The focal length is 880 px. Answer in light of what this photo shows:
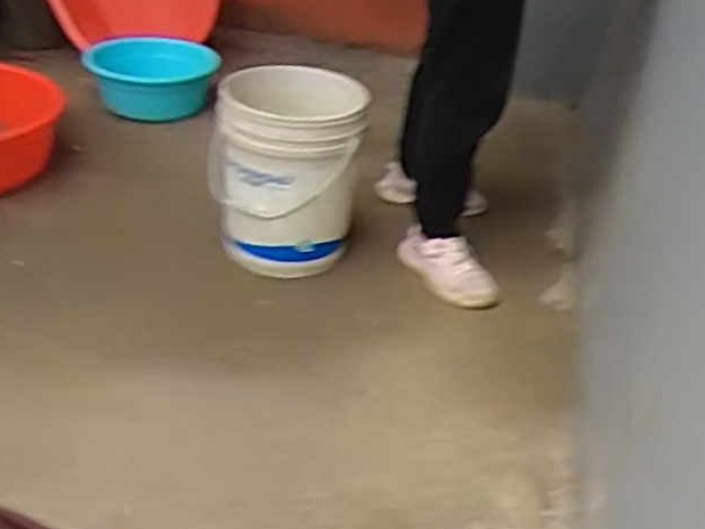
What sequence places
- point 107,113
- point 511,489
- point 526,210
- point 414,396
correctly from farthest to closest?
point 107,113
point 526,210
point 414,396
point 511,489

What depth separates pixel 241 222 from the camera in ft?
5.818

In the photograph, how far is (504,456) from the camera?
1.410 metres

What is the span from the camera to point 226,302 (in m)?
1.755

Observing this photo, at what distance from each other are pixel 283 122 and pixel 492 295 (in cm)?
53.8

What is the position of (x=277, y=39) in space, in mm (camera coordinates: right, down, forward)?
(-244, -734, 2858)

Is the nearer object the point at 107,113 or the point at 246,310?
the point at 246,310

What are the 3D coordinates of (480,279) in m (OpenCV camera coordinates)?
(0.257, 0.031, 1.759)

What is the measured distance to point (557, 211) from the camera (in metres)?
2.016

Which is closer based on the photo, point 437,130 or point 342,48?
point 437,130

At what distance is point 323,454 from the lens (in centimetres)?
148.5

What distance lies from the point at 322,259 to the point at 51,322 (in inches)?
21.28

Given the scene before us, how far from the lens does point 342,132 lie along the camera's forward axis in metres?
1.642

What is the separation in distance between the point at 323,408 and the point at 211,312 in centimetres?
34.3

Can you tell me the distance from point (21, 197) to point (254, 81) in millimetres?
675

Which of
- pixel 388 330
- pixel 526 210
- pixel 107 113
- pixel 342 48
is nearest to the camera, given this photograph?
pixel 388 330

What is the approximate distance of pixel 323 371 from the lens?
1569 mm

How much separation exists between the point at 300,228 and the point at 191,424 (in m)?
0.434

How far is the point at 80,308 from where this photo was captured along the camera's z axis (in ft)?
5.678

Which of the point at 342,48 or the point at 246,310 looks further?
the point at 342,48

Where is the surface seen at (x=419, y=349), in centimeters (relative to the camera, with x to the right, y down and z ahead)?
(12.6, 16.0, 165.3)

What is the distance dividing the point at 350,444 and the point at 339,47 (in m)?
1.709

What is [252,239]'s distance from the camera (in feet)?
5.860
